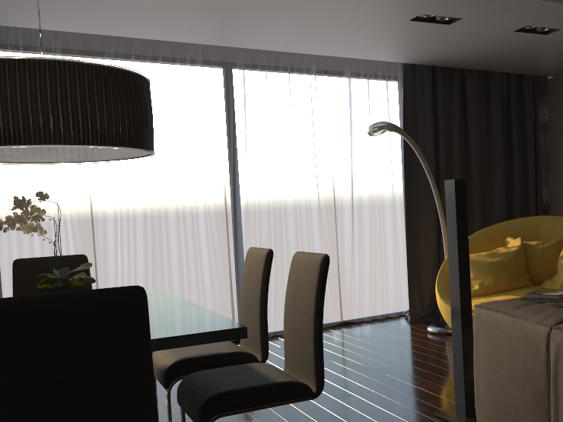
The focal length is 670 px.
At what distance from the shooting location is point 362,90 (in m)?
6.68

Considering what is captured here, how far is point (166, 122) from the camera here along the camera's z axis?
5829 mm

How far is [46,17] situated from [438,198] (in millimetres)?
3238

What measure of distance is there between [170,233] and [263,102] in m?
1.44

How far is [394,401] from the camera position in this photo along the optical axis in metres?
3.85

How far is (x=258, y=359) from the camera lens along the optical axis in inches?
132

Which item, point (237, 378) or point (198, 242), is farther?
point (198, 242)

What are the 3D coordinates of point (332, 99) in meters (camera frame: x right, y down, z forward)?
(0.49, -1.08, 6.53)

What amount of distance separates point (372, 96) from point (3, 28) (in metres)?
3.23

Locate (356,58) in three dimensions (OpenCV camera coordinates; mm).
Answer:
(678, -1381, 6066)

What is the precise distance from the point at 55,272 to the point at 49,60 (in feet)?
2.50

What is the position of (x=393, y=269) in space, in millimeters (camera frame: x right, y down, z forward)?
(1139, 598, 6758)

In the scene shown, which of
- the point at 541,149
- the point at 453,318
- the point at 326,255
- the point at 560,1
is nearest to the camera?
the point at 326,255

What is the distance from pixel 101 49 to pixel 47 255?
5.48 feet

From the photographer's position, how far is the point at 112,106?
8.64 ft

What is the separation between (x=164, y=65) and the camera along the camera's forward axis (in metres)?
5.83

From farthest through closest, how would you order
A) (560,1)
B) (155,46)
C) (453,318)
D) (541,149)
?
(541,149)
(155,46)
(560,1)
(453,318)

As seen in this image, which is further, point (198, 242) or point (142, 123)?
point (198, 242)

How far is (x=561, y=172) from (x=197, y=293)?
4.12 metres

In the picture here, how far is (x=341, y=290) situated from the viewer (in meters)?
6.53

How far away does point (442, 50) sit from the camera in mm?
5813

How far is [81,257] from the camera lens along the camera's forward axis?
399cm

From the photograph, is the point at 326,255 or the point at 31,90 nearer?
the point at 31,90
